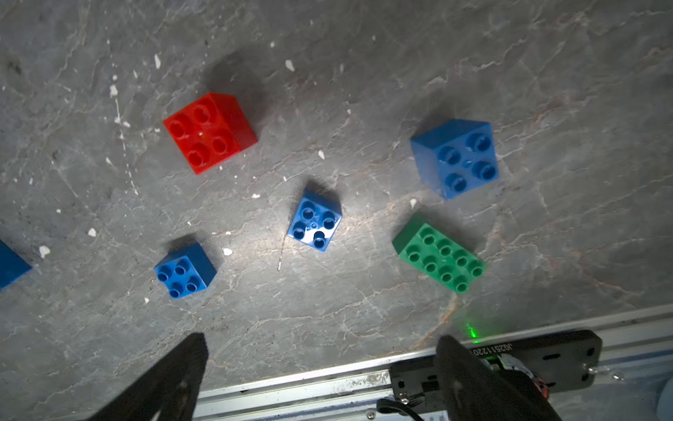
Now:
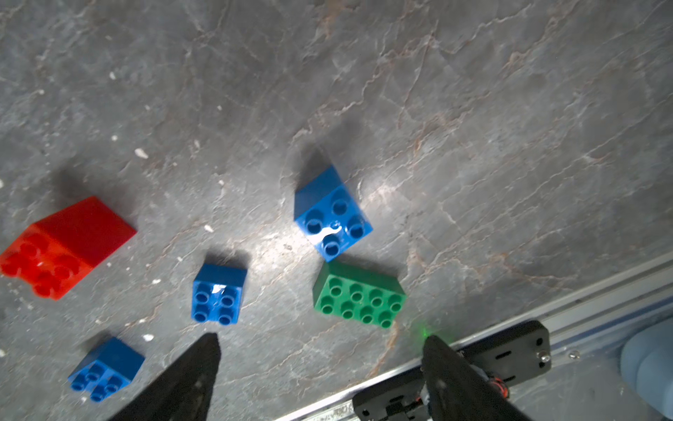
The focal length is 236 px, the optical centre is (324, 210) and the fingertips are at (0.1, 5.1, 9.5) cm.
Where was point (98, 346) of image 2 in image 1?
[180, 248]
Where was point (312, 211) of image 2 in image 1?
[446, 147]
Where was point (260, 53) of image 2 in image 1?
out of view
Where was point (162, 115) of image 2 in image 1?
[322, 33]
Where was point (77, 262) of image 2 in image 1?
[232, 141]
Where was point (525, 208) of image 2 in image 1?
[616, 208]
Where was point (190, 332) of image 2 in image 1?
[267, 256]
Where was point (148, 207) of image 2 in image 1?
[276, 119]
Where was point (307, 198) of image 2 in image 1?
[436, 137]
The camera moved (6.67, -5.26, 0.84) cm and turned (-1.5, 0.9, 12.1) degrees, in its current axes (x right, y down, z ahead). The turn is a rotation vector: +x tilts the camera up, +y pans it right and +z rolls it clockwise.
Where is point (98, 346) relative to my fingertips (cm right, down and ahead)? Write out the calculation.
In image 1: (180, 248)
Lens distortion: small
Corrected for the turn = (180, 248) rotated by (1.5, -0.9, -12.1) degrees = (186, 272)
Shift in x = 186 - 98 = 88 px
Pixels from centre = 186 - 324 = -138 px
Depth = (focal length * move right - pixels from centre * move ahead) / shift = (236 * 6.67 - (-138) * 0.84) / 88 = (1574.12 - (-115.92)) / 88 = 1690.04 / 88 = 19.2 cm
Right of the camera ≈ -18.4 cm
Down from the camera ≈ 10.3 cm
Offset = (right, down, depth) - fingertips = (-18.4, 10.3, 19.2) - (0.1, 5.1, 9.5) = (-18.5, 5.2, 9.7) cm
Between the fingers? no
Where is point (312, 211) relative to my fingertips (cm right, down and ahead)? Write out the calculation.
In image 1: (446, 147)
Lens distortion: small
Corrected for the turn = (446, 147) rotated by (1.5, -0.9, -12.1) degrees = (426, 117)
Shift in x = 426 - 312 = 114 px
Pixels from centre = 426 - 324 = 102 px
Depth = (focal length * move right - pixels from centre * move ahead) / shift = (236 * 6.67 - 102 * 0.84) / 114 = (1574.12 - 85.68) / 114 = 1488.44 / 114 = 13.1 cm
Right of the camera = (x - centre x) * depth / focal length = (312 - 324) * 13.1 / 236 = -0.7 cm
Down from the camera = (y - centre y) * depth / focal length = (211 - 210) * 13.1 / 236 = 0.1 cm
Offset = (right, down, depth) - fingertips = (-0.7, 0.1, 13.1) - (0.1, 5.1, 9.5) = (-0.8, -5.0, 3.6) cm
Between the fingers? no
